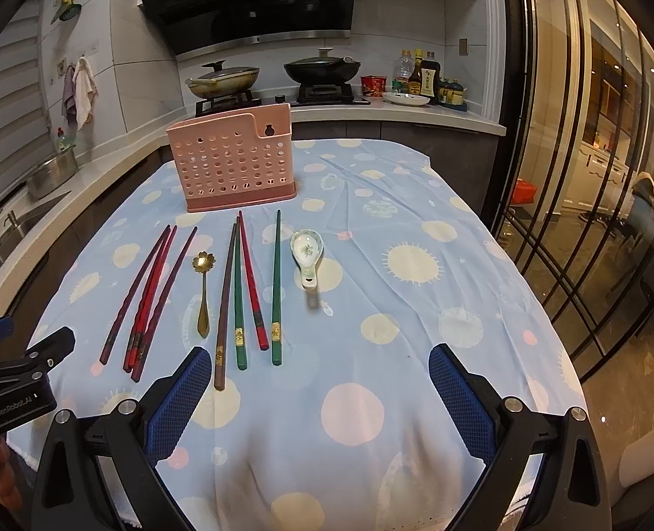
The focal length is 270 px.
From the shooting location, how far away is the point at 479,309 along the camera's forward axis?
0.242 m

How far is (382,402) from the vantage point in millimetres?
179

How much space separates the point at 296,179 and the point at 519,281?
0.393 m

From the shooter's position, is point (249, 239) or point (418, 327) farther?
point (249, 239)

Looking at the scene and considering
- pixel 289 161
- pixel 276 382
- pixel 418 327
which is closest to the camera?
pixel 276 382

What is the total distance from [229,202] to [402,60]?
1.272m

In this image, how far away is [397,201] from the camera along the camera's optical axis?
0.405 metres

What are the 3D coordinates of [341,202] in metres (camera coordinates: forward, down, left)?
(0.398, -0.094, -0.022)

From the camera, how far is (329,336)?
22.7 centimetres

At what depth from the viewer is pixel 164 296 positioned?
0.260 meters

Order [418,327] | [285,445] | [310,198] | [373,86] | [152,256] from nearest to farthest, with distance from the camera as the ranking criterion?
[285,445] → [418,327] → [152,256] → [310,198] → [373,86]

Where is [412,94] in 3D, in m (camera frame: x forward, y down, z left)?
(0.988, -0.766, -0.385)

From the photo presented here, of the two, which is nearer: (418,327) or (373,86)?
(418,327)

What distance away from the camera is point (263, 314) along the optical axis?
24.6cm

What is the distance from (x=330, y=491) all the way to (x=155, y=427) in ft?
0.436

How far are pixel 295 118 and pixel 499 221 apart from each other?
3.105 ft

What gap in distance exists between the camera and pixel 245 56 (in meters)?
1.032

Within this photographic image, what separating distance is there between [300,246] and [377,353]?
15.7cm

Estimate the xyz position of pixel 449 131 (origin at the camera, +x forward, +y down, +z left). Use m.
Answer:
(0.839, -0.497, -0.453)

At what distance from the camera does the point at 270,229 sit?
35.1 cm

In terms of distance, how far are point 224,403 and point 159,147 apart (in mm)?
958

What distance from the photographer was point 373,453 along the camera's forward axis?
0.149 metres

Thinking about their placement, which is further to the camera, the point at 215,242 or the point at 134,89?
the point at 134,89
